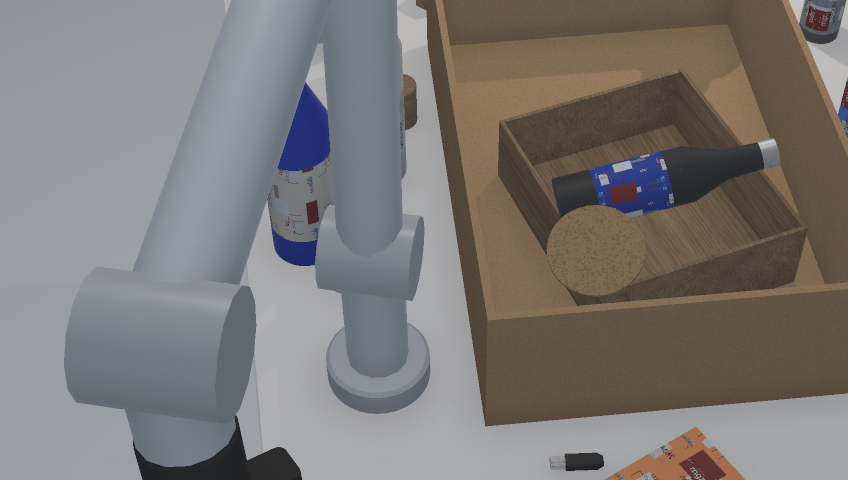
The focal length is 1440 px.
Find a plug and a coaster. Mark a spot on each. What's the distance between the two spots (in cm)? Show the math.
Plug: at (577, 462), depth ≈ 141.4 cm
Coaster: at (596, 250), depth ≈ 144.9 cm
Offset across the image ≈ 20.9 cm
Depth offset = 144.9 - 141.4 = 3.5 cm
Straight-line distance = sqrt(offset across the image^2 + depth offset^2) = sqrt(20.9^2 + 3.5^2) = 21.2 cm
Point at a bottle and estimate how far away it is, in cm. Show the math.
Position in the image: (661, 178)
Edge pixels: (557, 206), (778, 151)
Size in pixels = sqrt((778 - 557)^2 + (206 - 151)^2) = 228 px
Physical size ≈ 23.4 cm
Depth = focal length * physical size / size in pixels = 1440 * 23.4 / 228 = 147.8 cm
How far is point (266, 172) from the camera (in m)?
0.885
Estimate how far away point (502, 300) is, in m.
1.567
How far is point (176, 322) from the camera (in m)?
0.803
